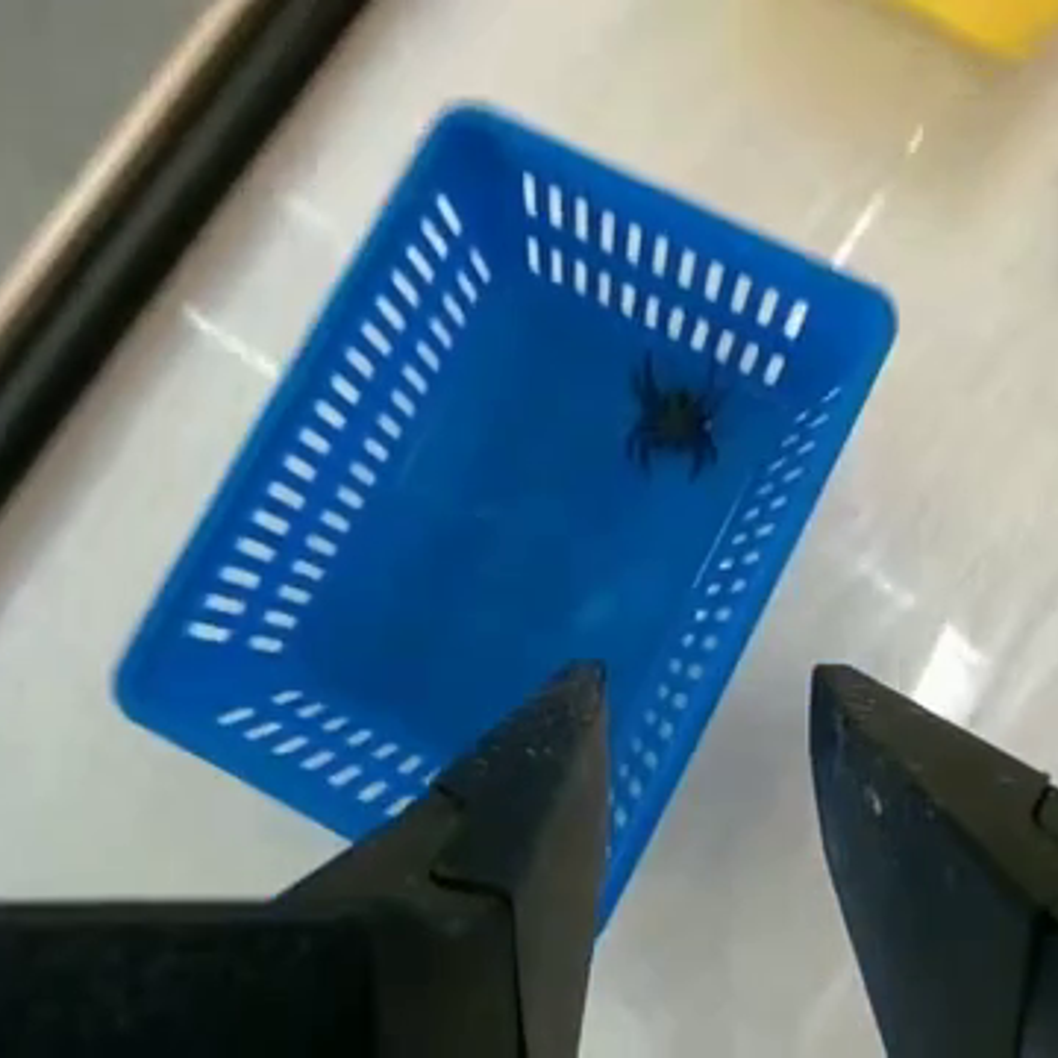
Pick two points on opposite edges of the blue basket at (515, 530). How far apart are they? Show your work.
Actual span ≈ 15.2 cm
Opposite edges: (342, 836), (664, 192)
Apparent span = √((664 - 342)² + (836 - 192)²) = 720 px
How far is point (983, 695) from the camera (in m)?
0.248
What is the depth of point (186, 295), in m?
0.271
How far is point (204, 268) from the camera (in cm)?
27.2
